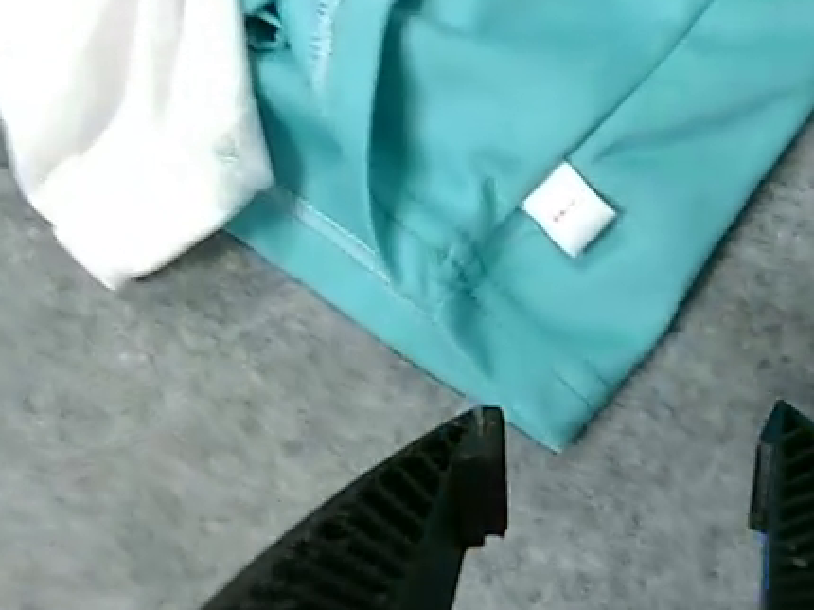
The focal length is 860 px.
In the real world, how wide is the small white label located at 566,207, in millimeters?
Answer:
A grasp on the small white label located at 566,207 requires a jaw opening of about 18 mm.
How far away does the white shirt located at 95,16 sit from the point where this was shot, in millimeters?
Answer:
The picture puts the white shirt located at 95,16 at a depth of 211 mm.
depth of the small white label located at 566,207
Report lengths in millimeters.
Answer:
The picture puts the small white label located at 566,207 at a depth of 199 mm.
